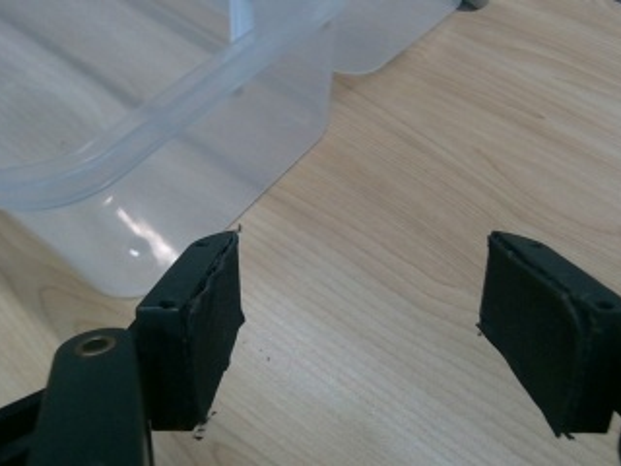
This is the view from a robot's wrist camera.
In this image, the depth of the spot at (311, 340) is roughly 20.2 centimetres.
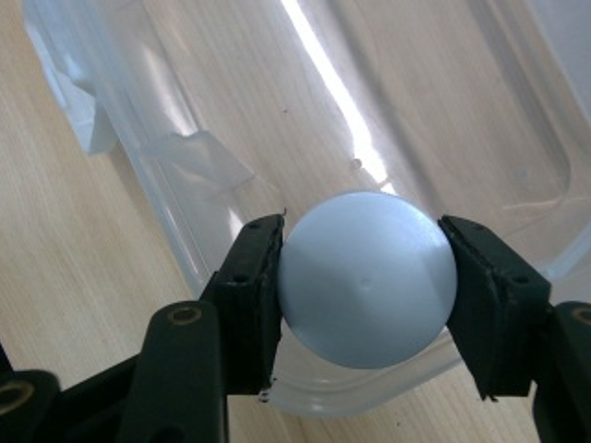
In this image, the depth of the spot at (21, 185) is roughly 23.5 centimetres.
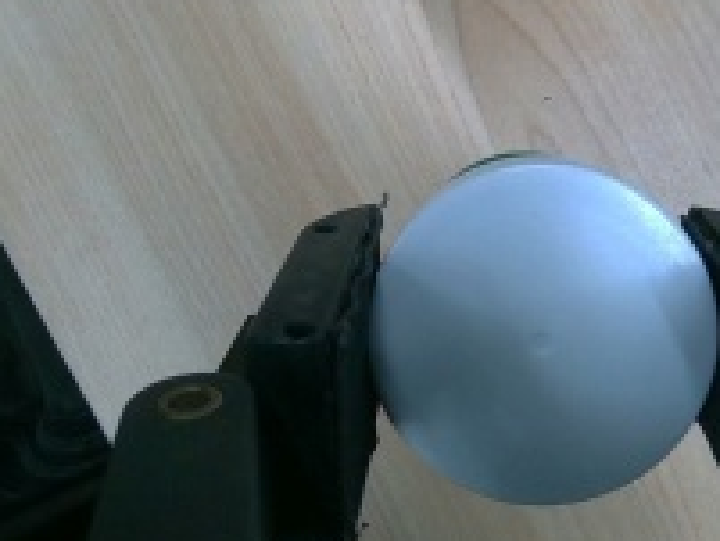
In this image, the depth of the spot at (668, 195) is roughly 18.2 centimetres.
